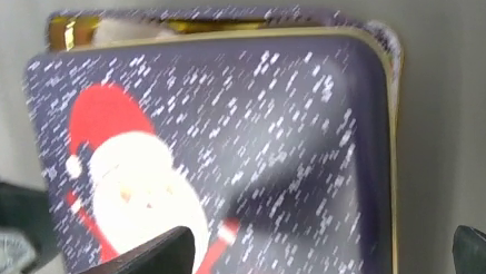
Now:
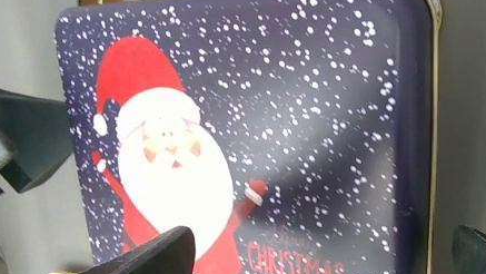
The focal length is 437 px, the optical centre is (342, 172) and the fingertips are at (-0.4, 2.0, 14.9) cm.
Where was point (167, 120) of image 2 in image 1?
[140, 164]
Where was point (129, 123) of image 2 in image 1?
[103, 165]
